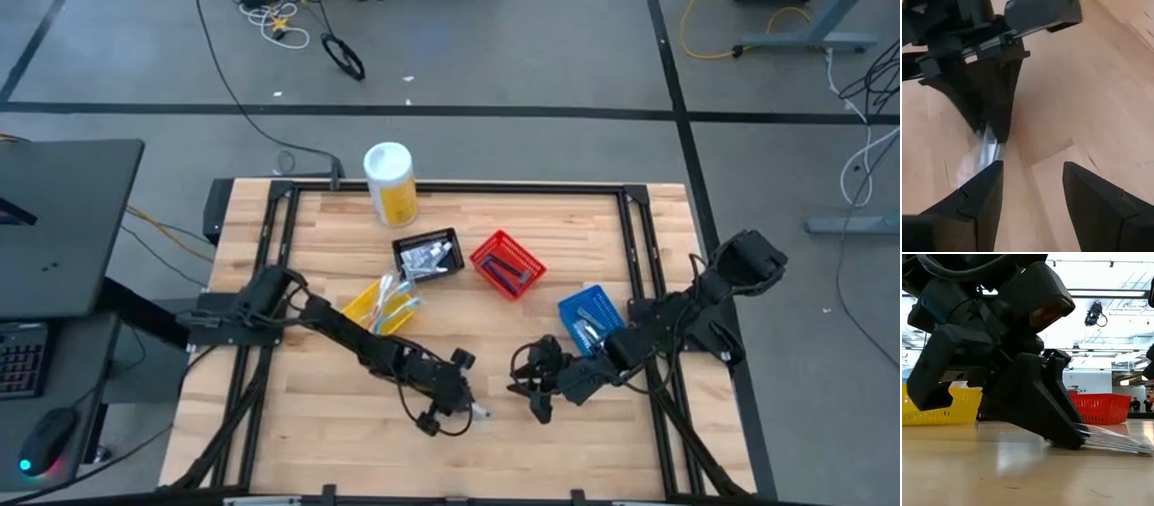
> The clipper @ (990, 149) within 5.8 inches of the fingers' ends? Return a boolean.
True
